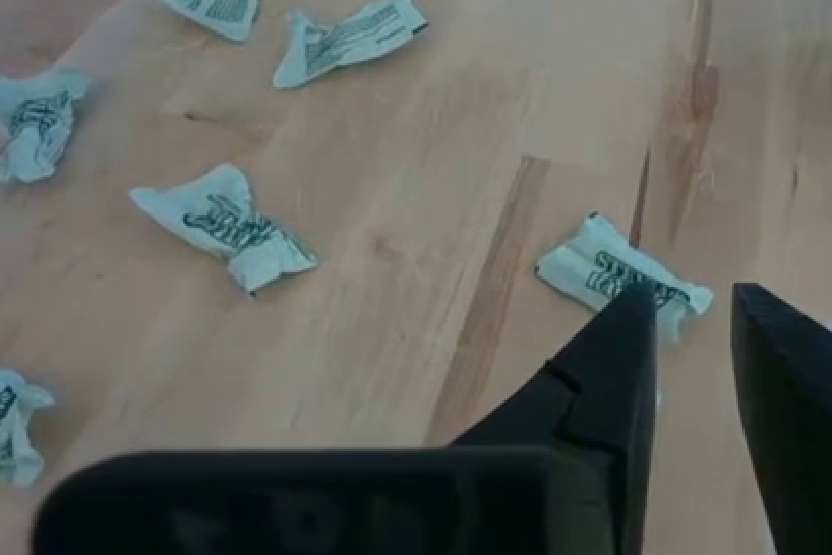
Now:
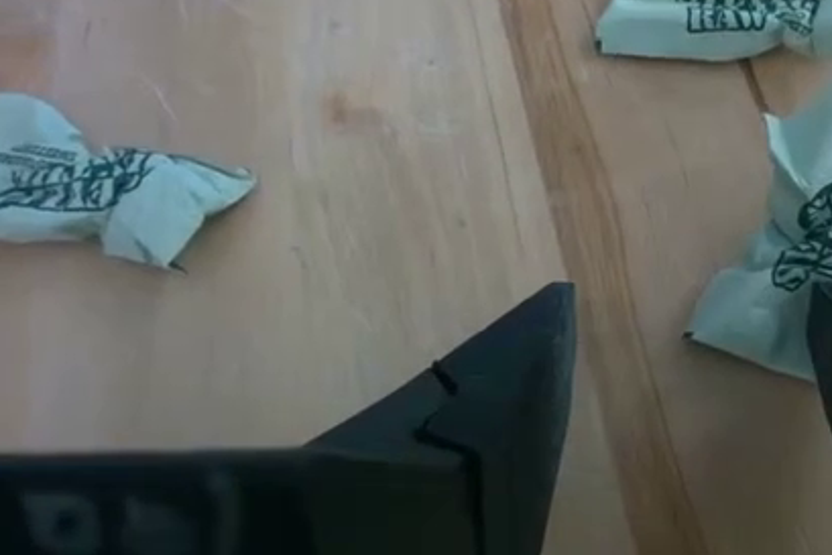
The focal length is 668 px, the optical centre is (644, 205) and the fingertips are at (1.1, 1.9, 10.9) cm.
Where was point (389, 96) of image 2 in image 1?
[411, 248]
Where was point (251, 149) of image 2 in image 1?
[324, 246]
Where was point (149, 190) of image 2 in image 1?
[264, 248]
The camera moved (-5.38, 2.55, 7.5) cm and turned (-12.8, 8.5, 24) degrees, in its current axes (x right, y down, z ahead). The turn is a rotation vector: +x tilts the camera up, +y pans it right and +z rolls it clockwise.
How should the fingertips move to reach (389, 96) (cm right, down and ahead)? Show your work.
Match in image 1: (411, 248)
Lens distortion: small
With the camera's turn undone = (411, 248) rotated by (12.8, -8.5, -24) degrees = (307, 219)
Parallax in y = 219 - 96 = 123 px
Pixels from centre = 219 - 205 = 14 px
Depth = (focal length × move down - pixels from centre × move ahead) / parallax = (668 × 2.55 - 14 × 7.5) / 123 = (1703.4 - 105) / 123 = 1598.4 / 123 = 13.0 cm
Right of the camera = (x - centre x) × depth / focal length = (389 - 644) × 13.0 / 668 = -5.0 cm
Down from the camera = (y - centre y) × depth / focal length = (96 - 205) × 13.0 / 668 = -2.1 cm
Offset = (right, down, depth) - fingertips = (-5.0, -2.1, 13.0) - (1.1, 1.9, 10.9) = (-6.1, -4.0, 2.1) cm
Is that point where the fingertips would close? no
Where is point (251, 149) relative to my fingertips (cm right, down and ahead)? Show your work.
Match in image 1: (324, 246)
Lens distortion: small
With the camera's turn undone = (324, 246) rotated by (12.8, -8.5, -24) degrees = (217, 256)
Parallax in y = 256 - 149 = 107 px
Pixels from centre = 256 - 205 = 51 px
Depth = (focal length × move down - pixels from centre × move ahead) / parallax = (668 × 2.55 - 51 × 7.5) / 107 = (1703.4 - 382.5) / 107 = 1320.9 / 107 = 12.3 cm
Right of the camera = (x - centre x) × depth / focal length = (251 - 644) × 12.3 / 668 = -7.2 cm
Down from the camera = (y - centre y) × depth / focal length = (149 - 205) × 12.3 / 668 = -1.0 cm
Offset = (right, down, depth) - fingertips = (-7.2, -1.0, 12.3) - (1.1, 1.9, 10.9) = (-8.3, -2.9, 1.4) cm
Is that point where the fingertips would close? no
